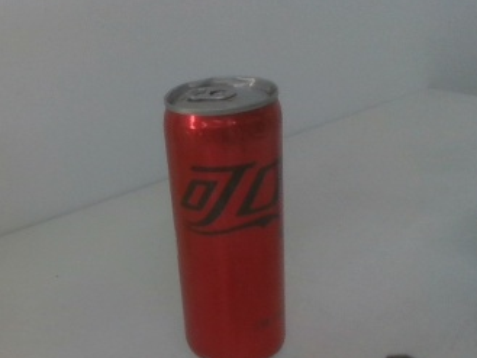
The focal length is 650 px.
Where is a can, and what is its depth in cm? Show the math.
Position in the image: (226, 221)
Edges: (174, 222), (281, 220)
Span in pixels = √((281 - 174)² + (222 - 220)²) = 107 px
Physical span ≈ 5.3 cm
Depth = focal length · physical span / span in pixels = 650 · 5.3 / 107 = 32.2 cm
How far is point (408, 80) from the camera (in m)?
0.77
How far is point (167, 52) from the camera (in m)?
0.58
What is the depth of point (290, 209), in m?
0.54
